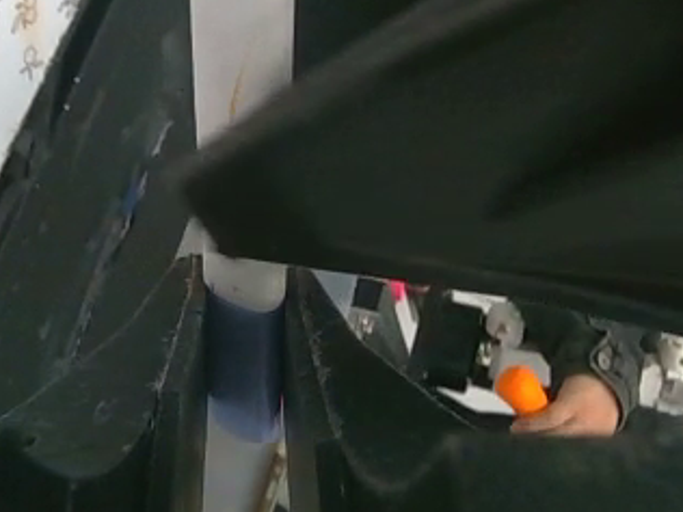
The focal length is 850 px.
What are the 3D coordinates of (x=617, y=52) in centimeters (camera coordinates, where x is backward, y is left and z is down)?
(-8.8, -2.8, -2.1)

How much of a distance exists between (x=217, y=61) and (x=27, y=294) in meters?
0.210

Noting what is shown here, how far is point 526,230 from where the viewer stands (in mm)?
100

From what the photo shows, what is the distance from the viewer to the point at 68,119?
281 mm

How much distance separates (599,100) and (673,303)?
2.8 centimetres

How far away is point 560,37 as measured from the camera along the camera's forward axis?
8.7 cm

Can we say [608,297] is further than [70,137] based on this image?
No

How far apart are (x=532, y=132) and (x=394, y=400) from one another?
0.105ft

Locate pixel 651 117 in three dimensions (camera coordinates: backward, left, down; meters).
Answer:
(-0.093, -0.033, -0.015)

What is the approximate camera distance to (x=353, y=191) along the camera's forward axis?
0.096m

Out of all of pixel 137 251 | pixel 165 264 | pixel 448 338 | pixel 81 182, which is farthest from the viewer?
pixel 448 338

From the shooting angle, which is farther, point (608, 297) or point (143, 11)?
point (143, 11)

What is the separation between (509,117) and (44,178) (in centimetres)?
22.0

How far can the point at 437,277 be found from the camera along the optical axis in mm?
103

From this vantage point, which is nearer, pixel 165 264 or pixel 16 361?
pixel 16 361

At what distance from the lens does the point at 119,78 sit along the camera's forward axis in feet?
1.013

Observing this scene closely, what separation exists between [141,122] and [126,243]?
50 millimetres

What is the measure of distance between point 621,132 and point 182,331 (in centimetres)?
5.6

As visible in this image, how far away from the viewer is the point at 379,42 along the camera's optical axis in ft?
0.295

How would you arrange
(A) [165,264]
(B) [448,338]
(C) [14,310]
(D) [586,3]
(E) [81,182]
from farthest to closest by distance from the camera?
(B) [448,338], (A) [165,264], (E) [81,182], (C) [14,310], (D) [586,3]

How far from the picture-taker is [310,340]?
10.5cm

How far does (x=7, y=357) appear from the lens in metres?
0.280

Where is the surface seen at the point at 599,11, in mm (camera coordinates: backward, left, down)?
(-85, -26, -24)
